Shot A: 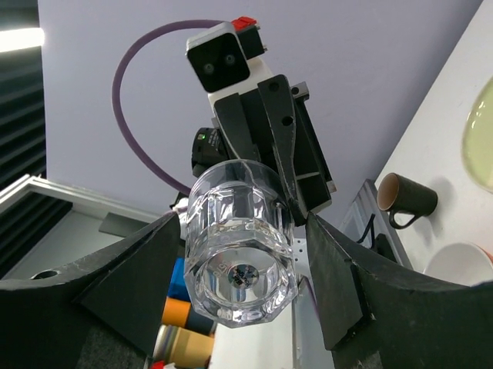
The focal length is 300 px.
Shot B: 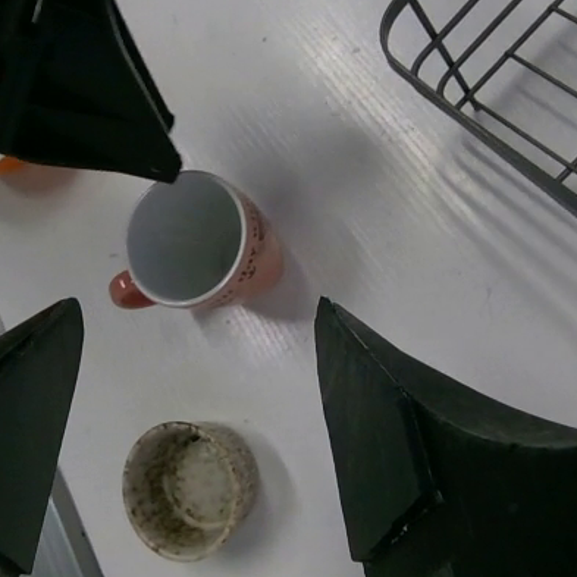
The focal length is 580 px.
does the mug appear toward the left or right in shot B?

left

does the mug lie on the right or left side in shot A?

right

